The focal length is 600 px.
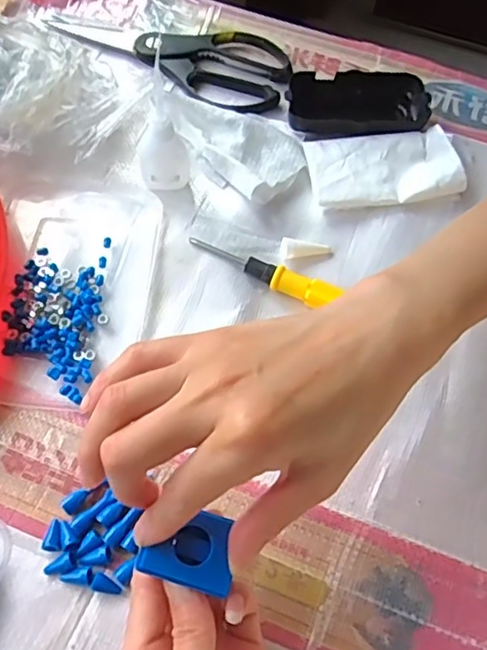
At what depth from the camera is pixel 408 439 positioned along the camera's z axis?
14.53 inches

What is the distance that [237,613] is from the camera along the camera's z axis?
0.902 ft

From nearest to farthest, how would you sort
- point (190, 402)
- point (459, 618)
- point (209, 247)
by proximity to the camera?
point (190, 402)
point (459, 618)
point (209, 247)

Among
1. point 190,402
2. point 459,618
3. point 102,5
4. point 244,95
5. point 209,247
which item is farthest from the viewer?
point 102,5

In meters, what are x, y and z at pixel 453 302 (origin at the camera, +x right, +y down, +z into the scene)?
(0.099, -0.011, 0.282)

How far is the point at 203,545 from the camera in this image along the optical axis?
28.2 centimetres

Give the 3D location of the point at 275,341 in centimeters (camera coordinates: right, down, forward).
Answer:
(1.4, 0.6, 26.2)

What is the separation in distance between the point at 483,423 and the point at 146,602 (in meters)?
0.227

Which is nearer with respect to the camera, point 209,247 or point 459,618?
point 459,618

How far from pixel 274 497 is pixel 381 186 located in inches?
10.70

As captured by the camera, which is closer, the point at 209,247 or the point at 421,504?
the point at 421,504

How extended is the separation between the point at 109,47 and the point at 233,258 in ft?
0.791

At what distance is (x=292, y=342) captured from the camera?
259 millimetres

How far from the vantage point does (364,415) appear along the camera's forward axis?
26.0 centimetres

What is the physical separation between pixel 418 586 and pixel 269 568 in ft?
0.264

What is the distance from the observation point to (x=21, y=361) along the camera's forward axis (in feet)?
1.227

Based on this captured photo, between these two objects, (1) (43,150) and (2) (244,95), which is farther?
(2) (244,95)

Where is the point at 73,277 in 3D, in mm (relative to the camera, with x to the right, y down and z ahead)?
(-114, -33, 399)

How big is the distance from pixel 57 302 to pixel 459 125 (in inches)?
14.08

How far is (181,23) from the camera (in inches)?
21.04

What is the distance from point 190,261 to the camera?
0.416 m

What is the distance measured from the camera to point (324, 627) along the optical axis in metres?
0.317

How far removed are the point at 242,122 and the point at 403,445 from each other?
260mm
